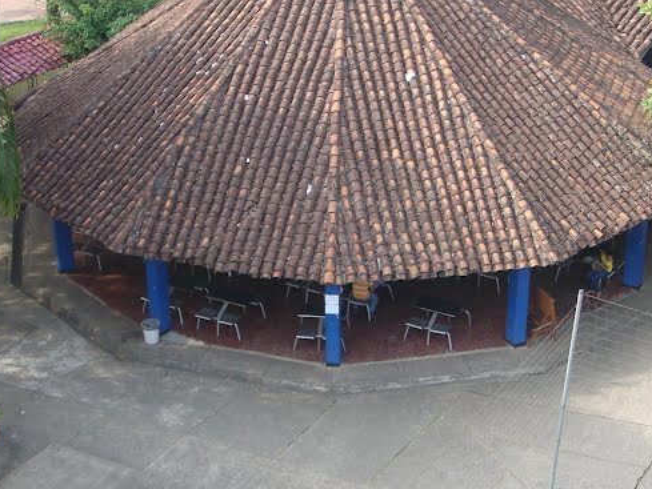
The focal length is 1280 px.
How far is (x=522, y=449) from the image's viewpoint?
19.8 m

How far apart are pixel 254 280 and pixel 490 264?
5.81 meters

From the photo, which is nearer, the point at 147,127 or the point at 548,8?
the point at 147,127

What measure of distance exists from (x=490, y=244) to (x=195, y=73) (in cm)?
632

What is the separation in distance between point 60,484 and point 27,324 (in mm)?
5335

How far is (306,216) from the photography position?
67.7ft

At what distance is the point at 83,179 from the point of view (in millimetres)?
22298

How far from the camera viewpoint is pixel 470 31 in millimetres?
23429

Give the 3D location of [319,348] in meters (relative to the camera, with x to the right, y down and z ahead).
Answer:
(-0.12, 1.83, 22.43)

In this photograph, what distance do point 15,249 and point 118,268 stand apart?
2119 millimetres

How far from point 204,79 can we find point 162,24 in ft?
9.78

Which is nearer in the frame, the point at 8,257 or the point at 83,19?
the point at 8,257

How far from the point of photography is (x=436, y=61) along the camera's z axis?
22.2 meters

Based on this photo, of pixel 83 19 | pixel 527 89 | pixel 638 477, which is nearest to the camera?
pixel 638 477

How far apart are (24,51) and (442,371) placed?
14.5 m

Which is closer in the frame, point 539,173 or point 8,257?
point 539,173

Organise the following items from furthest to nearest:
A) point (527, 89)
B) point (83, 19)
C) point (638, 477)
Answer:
point (83, 19) > point (527, 89) > point (638, 477)

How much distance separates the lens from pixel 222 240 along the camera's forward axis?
20.6m

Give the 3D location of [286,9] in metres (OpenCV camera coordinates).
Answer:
(-0.72, -4.22, 23.17)

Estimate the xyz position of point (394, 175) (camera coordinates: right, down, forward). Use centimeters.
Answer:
(112, -114, 2107)

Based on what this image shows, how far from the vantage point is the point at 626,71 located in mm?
25436

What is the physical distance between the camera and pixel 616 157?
22.5m

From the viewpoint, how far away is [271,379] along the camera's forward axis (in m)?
21.6
